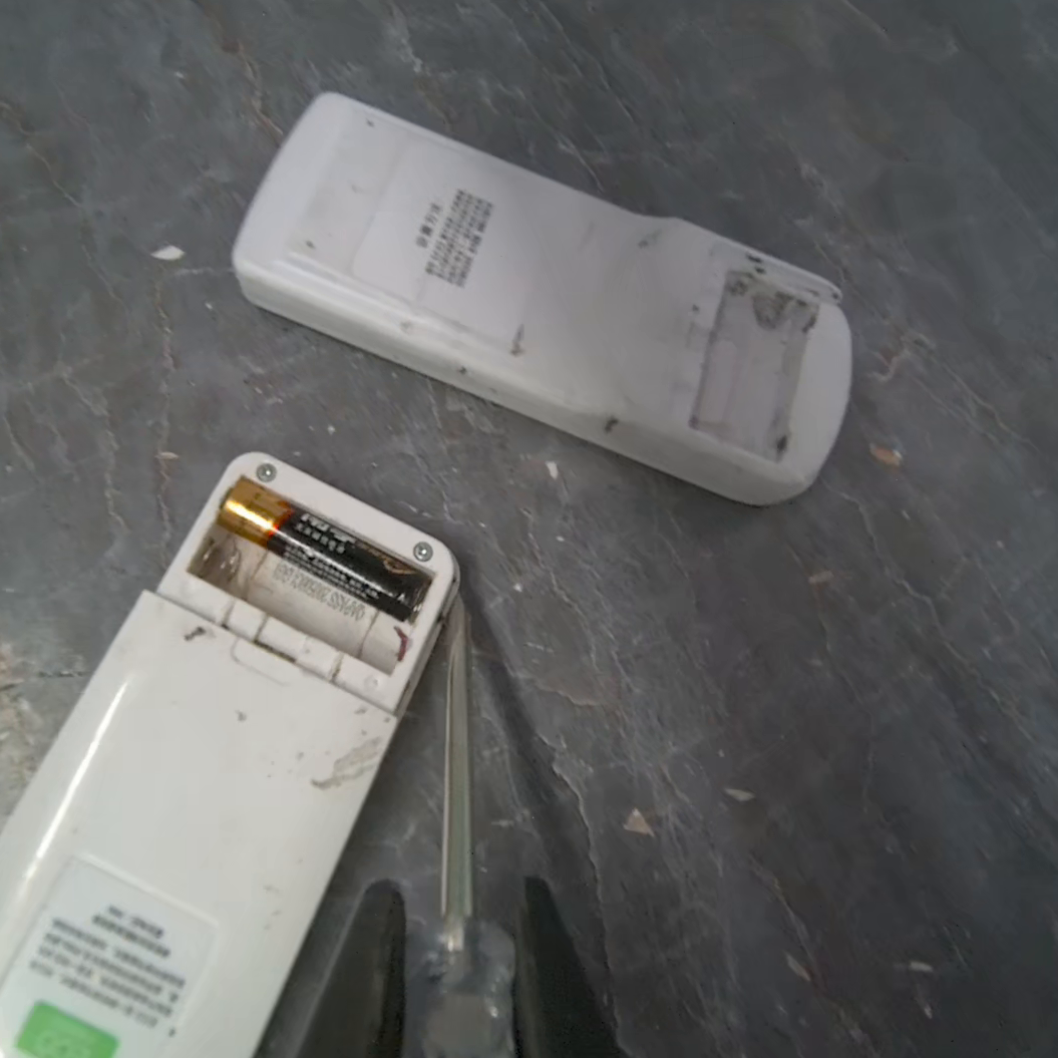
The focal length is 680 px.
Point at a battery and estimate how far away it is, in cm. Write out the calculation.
Pixel: (378, 579)
Edge pixels: (225, 497), (422, 602)
Apparent span = √((422 − 225)² + (602 − 497)²) = 223 px
Physical span ≈ 4.5 cm
Distance from the camera = focal length × physical span ÷ apparent span = 680 × 4.5 ÷ 223 = 13.7 cm
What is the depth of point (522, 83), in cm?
19.7
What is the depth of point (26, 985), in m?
0.109
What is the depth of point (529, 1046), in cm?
6.5
